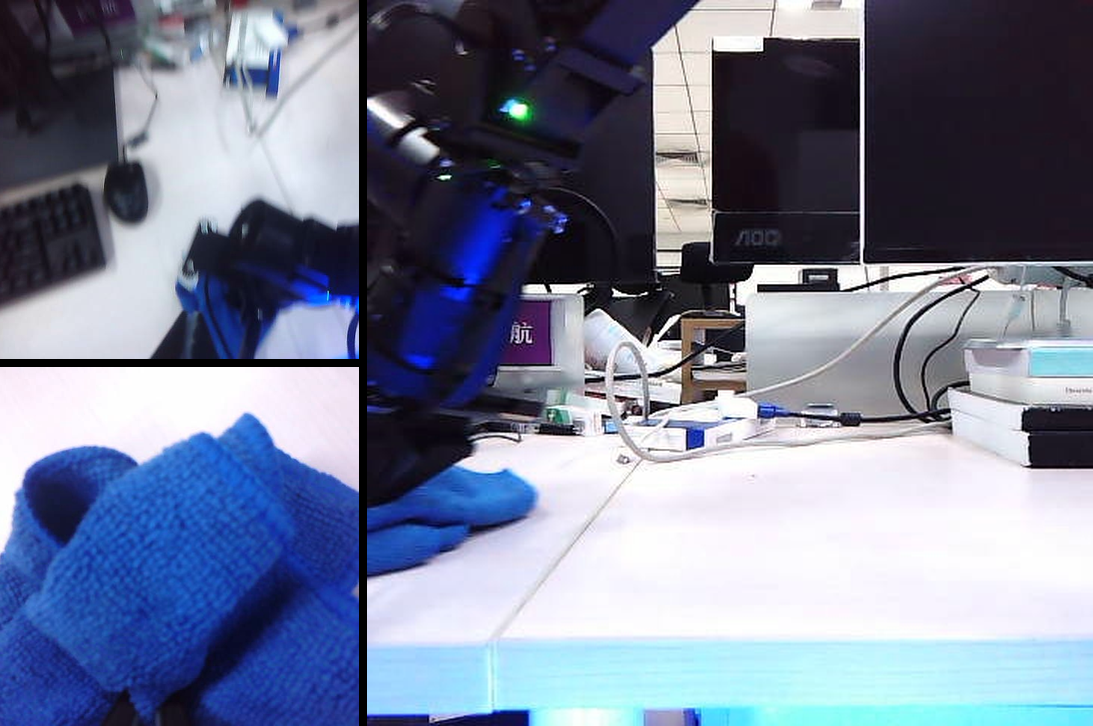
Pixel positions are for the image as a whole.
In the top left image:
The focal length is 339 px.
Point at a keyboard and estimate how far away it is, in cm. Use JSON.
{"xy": [35, 243], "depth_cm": 47.1}
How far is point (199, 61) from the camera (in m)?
0.642
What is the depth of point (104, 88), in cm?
61.5
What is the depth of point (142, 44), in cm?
64.1
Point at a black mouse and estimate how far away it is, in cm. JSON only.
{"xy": [126, 193], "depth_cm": 49.8}
